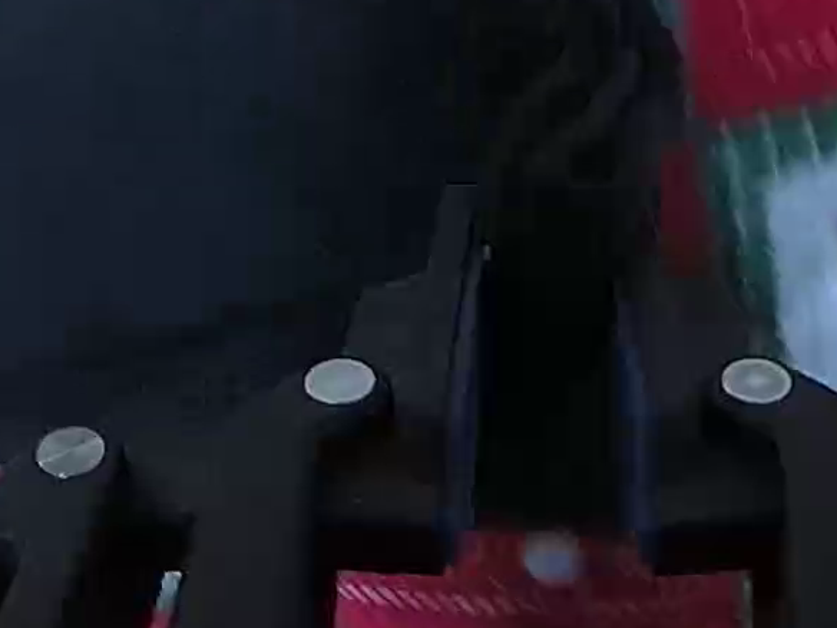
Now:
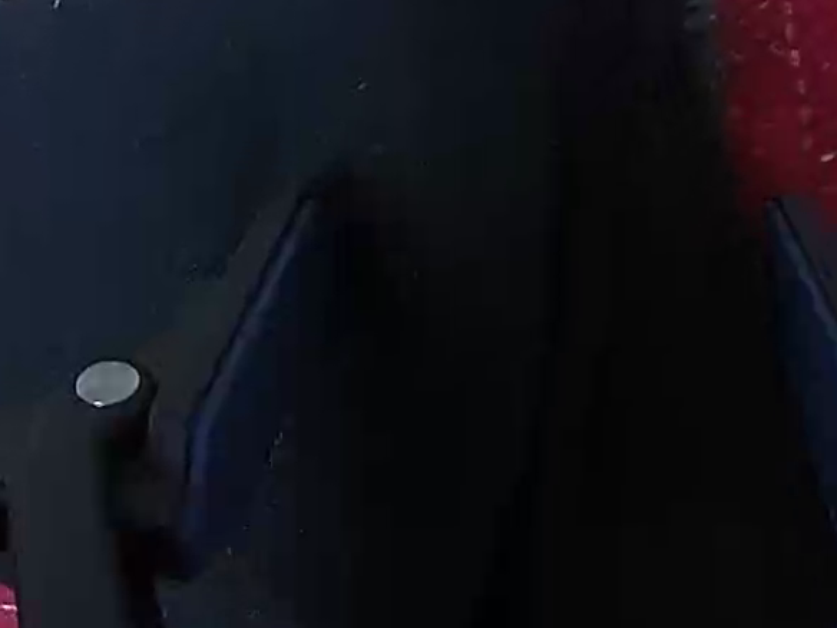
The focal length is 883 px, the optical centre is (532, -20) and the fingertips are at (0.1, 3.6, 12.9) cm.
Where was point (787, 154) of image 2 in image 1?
[731, 52]
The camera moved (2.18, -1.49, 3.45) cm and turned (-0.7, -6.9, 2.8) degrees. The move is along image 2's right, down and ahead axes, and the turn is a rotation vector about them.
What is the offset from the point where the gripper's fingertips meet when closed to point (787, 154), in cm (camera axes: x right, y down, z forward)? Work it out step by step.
Match in image 1: (731, 52)
Lens distortion: small
With the camera's turn undone = (731, 52) rotated by (0.7, 6.9, -2.8) degrees = (849, 31)
Shift in y = 31 − 154 = -123 px
Pixels from centre = 31 − (-20) = 51 px
Depth = (focal length × move down − pixels from centre × move ahead) ÷ shift = (883 × (-1.49) − 51 × 3.45) ÷ (-123) = (-1315.67 − 175.95) ÷ (-123) = -1491.62 ÷ (-123) = 12.1 cm
Right of the camera ≈ 3.7 cm
Down from the camera ≈ 2.5 cm
From the fingertips = (right, down, depth) − fingertips = (3.7, 2.5, 12.1) − (0.1, 3.6, 12.9) = (3.6, -1.1, -0.8) cm
Between the fingers? maybe
